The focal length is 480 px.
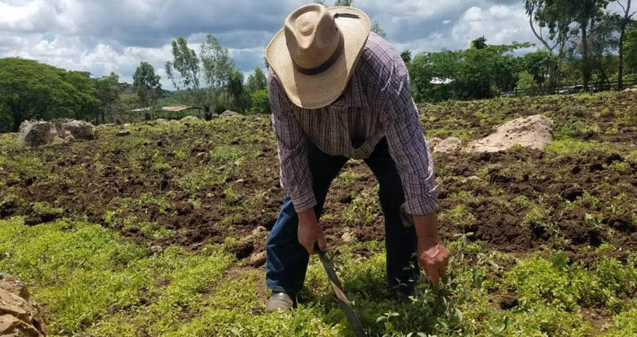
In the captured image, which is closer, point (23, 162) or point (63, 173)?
point (63, 173)

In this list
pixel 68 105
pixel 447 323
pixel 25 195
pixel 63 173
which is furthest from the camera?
pixel 68 105

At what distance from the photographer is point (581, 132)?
8.76 m

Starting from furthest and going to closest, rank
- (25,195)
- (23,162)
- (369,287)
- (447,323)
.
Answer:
(23,162), (25,195), (369,287), (447,323)

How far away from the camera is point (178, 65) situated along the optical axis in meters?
52.5

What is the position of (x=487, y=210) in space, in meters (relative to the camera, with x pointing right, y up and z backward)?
(1.71, -0.43, -4.88)

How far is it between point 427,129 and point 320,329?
9353mm

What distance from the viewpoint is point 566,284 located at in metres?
3.44

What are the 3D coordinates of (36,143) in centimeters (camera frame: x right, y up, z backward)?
(-903, 80, -1543)

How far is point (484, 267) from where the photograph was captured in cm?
378

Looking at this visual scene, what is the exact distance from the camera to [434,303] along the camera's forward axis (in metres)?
2.90

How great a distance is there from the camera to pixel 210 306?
12.2 ft

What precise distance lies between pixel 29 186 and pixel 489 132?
8638mm

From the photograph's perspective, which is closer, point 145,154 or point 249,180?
point 249,180

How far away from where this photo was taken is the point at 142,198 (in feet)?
22.4

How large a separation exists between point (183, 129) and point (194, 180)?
9969 mm

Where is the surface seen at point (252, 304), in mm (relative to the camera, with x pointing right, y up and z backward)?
(-504, -1033, -3660)

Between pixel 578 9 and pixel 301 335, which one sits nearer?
pixel 301 335

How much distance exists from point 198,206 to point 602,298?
15.8 feet

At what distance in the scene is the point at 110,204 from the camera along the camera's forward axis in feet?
21.8

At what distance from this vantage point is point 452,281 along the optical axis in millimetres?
2787

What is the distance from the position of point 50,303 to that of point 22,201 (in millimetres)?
3830

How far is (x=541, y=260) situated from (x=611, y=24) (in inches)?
1535
